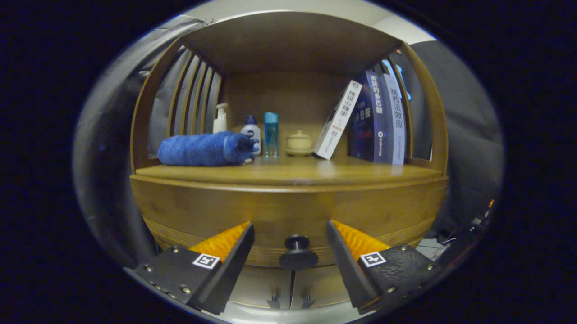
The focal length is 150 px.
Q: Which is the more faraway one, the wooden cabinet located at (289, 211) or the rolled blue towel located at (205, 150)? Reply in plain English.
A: Measured from the camera, the farther of the wooden cabinet located at (289, 211) and the rolled blue towel located at (205, 150) is the rolled blue towel.
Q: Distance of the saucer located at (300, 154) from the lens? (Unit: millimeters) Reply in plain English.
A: In camera coordinates, the saucer located at (300, 154) has a depth of 388 mm.
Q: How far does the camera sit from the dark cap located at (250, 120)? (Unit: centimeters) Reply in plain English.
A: The camera is separated from the dark cap located at (250, 120) by 40.2 cm.
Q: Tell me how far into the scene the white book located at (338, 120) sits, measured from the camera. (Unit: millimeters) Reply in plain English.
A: The camera is separated from the white book located at (338, 120) by 315 mm.
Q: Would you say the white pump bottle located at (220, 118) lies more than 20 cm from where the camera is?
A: Yes.
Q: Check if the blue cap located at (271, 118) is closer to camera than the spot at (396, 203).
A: No.
